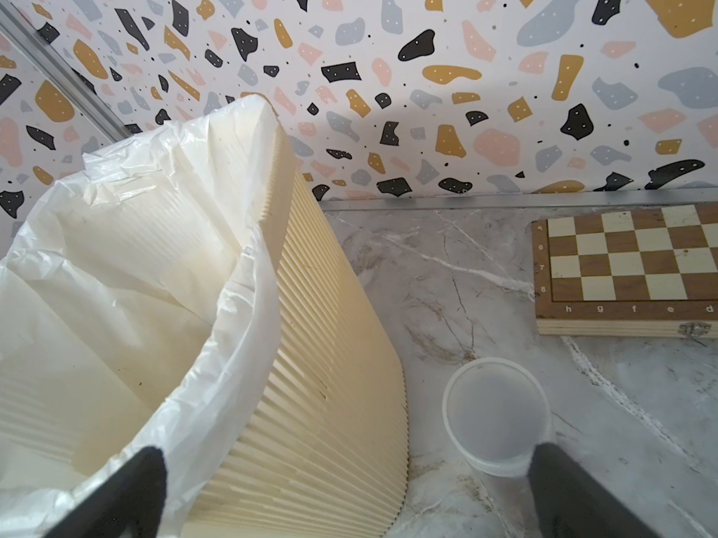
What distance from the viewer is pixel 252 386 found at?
0.152 metres

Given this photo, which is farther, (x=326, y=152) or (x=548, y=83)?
(x=326, y=152)

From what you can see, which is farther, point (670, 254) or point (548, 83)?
point (548, 83)

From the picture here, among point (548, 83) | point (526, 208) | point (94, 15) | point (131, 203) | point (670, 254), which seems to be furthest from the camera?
point (94, 15)

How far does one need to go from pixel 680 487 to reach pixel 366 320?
0.857 feet

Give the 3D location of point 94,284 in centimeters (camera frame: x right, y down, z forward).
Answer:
(-22.3, 1.1, 31.6)

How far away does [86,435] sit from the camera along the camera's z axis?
11.58 inches

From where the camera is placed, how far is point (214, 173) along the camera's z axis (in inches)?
12.00

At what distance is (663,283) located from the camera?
13.92 inches

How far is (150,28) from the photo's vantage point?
0.534 m

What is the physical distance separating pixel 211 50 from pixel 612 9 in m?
0.487

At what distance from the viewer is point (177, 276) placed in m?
0.382

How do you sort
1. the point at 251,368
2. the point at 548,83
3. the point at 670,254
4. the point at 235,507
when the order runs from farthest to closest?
1. the point at 548,83
2. the point at 670,254
3. the point at 235,507
4. the point at 251,368

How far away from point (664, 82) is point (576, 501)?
1.448 ft

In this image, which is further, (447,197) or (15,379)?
(447,197)

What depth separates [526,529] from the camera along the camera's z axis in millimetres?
324

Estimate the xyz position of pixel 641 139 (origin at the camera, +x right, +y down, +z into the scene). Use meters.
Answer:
(0.311, -0.134, 0.424)

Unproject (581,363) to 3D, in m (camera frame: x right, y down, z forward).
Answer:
(0.210, 0.082, 0.375)

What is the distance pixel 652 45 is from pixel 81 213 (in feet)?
1.748

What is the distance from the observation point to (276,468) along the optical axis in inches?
7.80

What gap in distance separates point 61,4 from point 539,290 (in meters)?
0.763

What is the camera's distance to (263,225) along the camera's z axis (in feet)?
0.586

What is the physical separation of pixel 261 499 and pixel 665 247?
0.401 metres
